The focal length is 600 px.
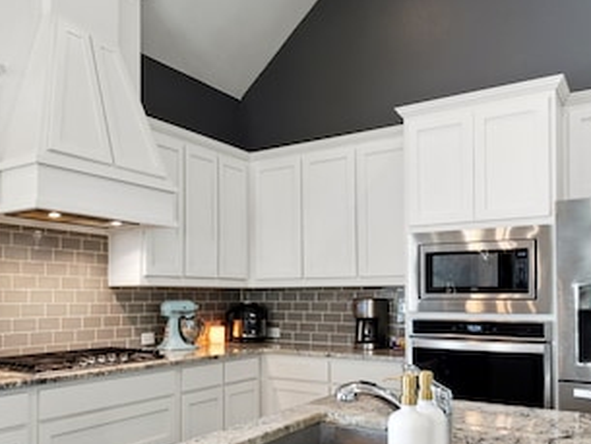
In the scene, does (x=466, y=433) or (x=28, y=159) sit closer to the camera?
(x=466, y=433)

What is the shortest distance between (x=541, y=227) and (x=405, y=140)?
905mm

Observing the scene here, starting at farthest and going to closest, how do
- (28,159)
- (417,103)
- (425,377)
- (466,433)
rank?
(417,103)
(28,159)
(466,433)
(425,377)

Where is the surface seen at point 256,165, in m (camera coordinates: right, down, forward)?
(-0.31, -0.40, 4.53)

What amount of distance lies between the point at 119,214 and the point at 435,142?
5.99 ft

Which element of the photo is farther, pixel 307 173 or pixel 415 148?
pixel 307 173

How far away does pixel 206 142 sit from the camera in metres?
4.11

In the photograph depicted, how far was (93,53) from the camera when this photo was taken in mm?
3166

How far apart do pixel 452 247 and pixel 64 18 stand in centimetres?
239

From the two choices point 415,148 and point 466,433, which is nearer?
point 466,433

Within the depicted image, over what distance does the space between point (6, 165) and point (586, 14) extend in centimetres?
346

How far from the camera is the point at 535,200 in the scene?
331 centimetres

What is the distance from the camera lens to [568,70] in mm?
4016

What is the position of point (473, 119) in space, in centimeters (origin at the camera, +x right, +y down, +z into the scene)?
(94, -54, 352)

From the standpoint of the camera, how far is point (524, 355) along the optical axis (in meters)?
3.13

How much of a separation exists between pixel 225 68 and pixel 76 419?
3086mm

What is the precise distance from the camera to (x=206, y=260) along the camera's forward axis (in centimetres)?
399

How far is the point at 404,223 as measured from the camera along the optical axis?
3923mm

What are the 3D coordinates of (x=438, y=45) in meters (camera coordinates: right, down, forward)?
(0.94, -1.17, 4.45)

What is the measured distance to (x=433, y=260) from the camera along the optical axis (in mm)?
3504

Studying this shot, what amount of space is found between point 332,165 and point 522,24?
1445 mm

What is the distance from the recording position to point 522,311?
3197 millimetres

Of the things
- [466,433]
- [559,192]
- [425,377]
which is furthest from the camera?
[559,192]
